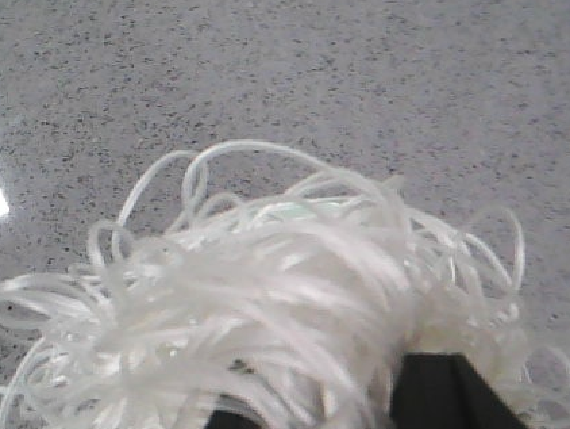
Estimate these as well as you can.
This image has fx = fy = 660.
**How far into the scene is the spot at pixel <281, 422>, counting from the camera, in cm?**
9.2 cm

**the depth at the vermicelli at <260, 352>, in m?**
0.108 m

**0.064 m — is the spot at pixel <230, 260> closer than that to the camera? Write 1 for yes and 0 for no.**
0

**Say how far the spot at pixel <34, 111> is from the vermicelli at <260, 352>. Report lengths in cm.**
39.5 cm

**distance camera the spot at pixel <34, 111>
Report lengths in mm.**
458 mm

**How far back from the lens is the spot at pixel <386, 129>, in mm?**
429 mm

